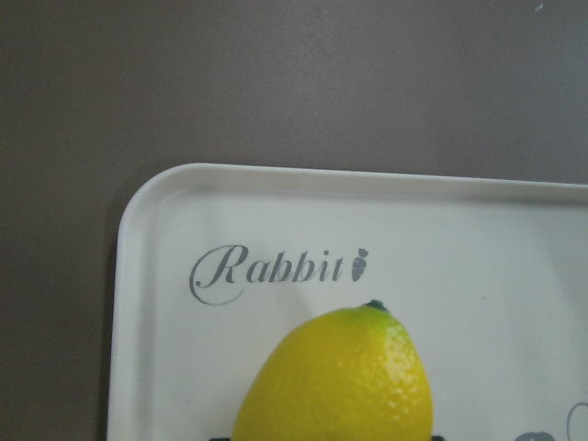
Query: The surface at (549, 40) and the surface at (525, 199): which is further from the camera?
Result: the surface at (549, 40)
Query: Estimate depth: the surface at (412, 70).
Result: 251 mm
Query: Which is the more faraway one, the surface at (65, 42) or the surface at (438, 115)?
Result: the surface at (438, 115)
Query: How far from the surface at (412, 70) is the surface at (65, 42)?
Result: 184 mm
